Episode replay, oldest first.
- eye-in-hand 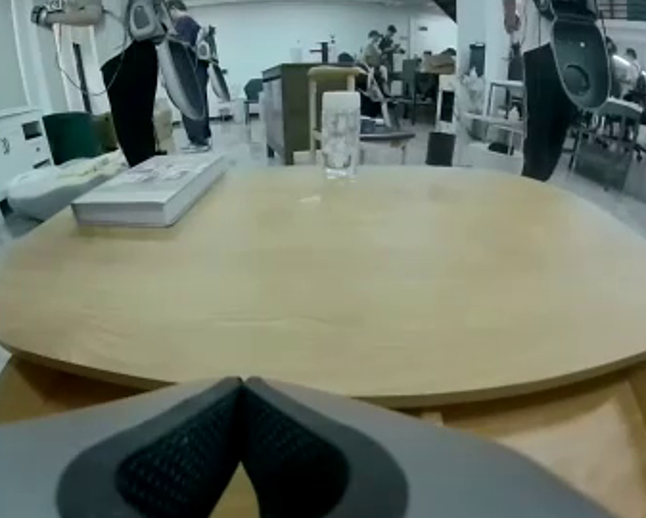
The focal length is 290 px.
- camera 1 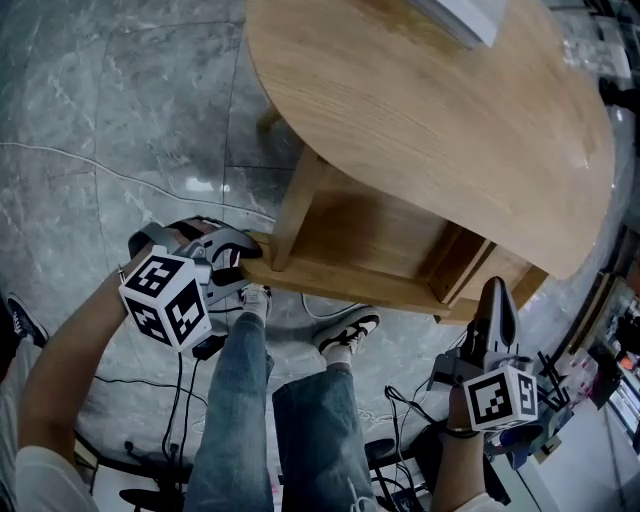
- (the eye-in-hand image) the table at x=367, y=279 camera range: 27.5 cm
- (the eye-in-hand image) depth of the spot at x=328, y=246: 32.0 cm
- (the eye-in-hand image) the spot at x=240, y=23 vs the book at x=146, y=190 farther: the spot at x=240, y=23
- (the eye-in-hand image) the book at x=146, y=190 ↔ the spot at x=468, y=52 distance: 515.8 cm
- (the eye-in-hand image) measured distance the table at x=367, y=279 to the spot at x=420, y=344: 8.2 cm
